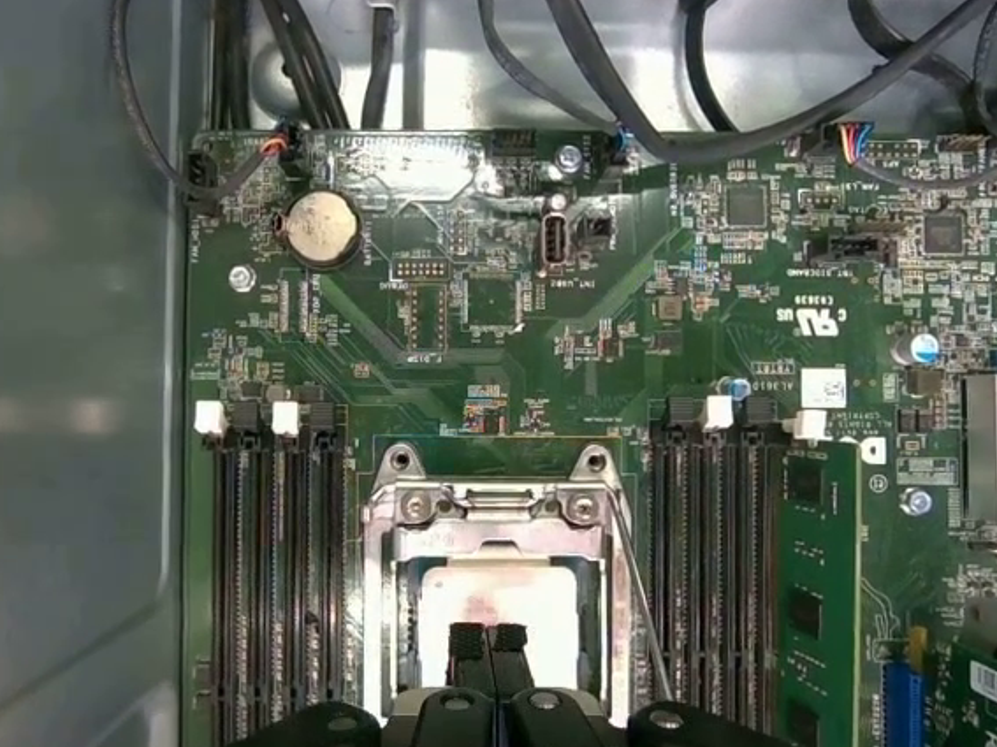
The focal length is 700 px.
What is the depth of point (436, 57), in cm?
21.8
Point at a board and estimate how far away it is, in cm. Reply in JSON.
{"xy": [779, 278], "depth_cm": 20.2}
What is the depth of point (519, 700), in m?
0.118
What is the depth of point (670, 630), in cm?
19.7
